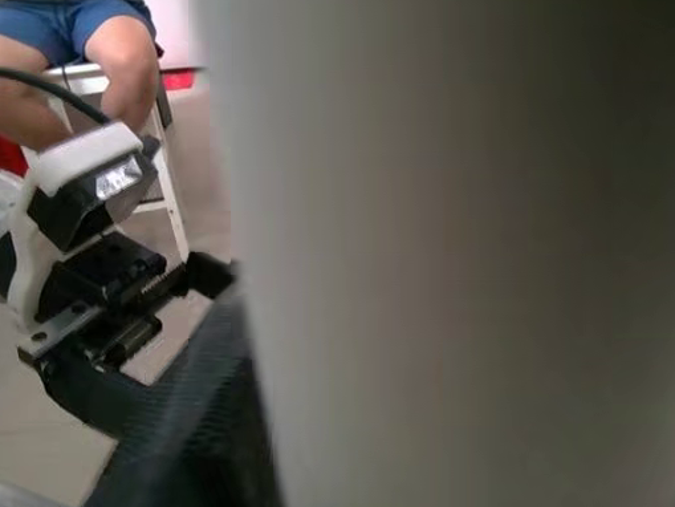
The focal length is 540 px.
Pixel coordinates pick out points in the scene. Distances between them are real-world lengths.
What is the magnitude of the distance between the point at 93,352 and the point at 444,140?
22.2 centimetres

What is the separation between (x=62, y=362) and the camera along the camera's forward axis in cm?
23.4

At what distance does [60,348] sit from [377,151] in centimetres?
22.3

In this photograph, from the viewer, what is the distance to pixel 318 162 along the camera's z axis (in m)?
0.051

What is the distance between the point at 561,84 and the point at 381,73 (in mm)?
15

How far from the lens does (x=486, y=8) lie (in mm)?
42

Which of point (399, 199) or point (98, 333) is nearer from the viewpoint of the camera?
point (399, 199)

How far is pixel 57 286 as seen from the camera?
0.235 meters

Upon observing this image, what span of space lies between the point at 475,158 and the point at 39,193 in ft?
0.668

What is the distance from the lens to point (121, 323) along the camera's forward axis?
0.808ft

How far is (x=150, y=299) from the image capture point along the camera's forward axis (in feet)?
0.865

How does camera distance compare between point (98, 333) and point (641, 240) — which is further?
point (98, 333)

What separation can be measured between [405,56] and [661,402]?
45 mm

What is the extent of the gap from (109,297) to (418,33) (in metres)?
0.222

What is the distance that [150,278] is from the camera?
0.876 ft

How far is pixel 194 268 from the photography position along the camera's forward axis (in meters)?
0.289

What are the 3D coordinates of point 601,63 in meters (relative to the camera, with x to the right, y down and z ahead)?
(0.022, -0.016, 0.042)

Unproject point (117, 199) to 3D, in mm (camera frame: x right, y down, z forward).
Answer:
(-86, -21, 213)

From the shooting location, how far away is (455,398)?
5.7 centimetres

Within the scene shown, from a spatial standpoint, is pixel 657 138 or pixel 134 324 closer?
pixel 657 138

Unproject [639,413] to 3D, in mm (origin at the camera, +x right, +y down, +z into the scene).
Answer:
(32, 17, 57)
